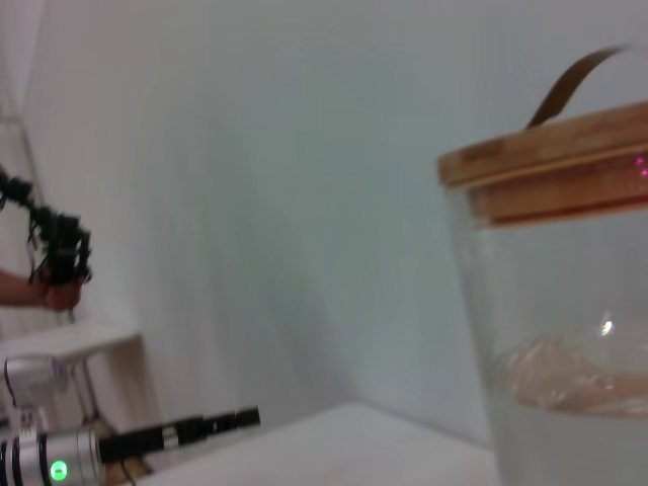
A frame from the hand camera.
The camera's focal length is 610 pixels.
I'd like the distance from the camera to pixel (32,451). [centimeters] approximately 57.9 cm
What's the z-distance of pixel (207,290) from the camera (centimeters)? approximately 138.6 cm
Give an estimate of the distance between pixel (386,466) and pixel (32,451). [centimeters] approximately 37.8 cm
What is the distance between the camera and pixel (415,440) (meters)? approximately 0.778 m
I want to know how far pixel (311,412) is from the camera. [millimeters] approximately 1096 mm
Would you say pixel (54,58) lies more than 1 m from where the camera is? yes
